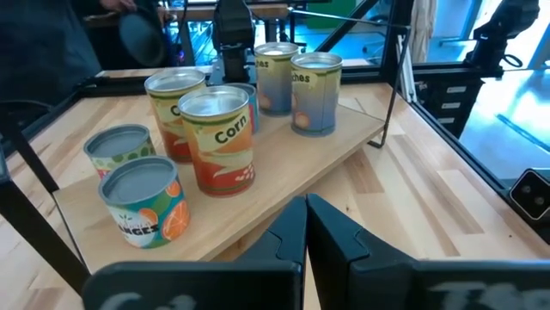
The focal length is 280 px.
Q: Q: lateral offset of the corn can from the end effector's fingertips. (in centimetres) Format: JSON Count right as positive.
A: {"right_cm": -6.3}
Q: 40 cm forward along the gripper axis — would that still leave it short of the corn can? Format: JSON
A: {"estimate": false}
